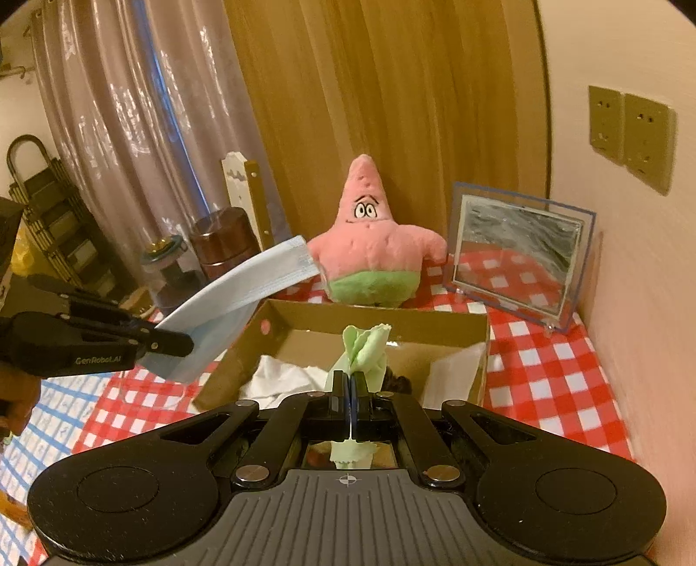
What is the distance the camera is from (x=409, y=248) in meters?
0.480

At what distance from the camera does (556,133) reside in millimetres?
408

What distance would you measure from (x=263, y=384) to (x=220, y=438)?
350mm

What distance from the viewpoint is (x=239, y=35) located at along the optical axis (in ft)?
1.270

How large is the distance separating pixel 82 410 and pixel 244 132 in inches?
51.81

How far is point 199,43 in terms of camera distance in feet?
3.286

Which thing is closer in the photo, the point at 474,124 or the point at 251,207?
the point at 474,124

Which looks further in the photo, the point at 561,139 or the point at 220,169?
the point at 220,169

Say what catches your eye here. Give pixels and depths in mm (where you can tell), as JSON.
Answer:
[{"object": "pink star plush", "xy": [370, 243], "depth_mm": 462}, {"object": "framed mirror", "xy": [517, 265]}, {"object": "red checked tablecloth", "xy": [543, 361], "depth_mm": 376}, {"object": "light green cloth", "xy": [368, 348]}, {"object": "white cloth", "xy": [286, 374], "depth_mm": 423}]

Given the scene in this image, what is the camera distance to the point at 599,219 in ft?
1.101

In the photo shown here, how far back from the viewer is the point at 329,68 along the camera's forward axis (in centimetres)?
42.2

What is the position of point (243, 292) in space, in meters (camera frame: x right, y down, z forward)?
(-0.082, -0.007, 0.250)

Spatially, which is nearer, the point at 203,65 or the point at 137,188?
the point at 203,65

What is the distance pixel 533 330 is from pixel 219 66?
1.518 meters

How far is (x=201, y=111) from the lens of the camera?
1.241 m

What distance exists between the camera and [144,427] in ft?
1.400

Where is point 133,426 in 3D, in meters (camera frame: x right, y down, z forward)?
(-0.358, 0.209, 0.427)

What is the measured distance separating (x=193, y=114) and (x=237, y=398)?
1.438m
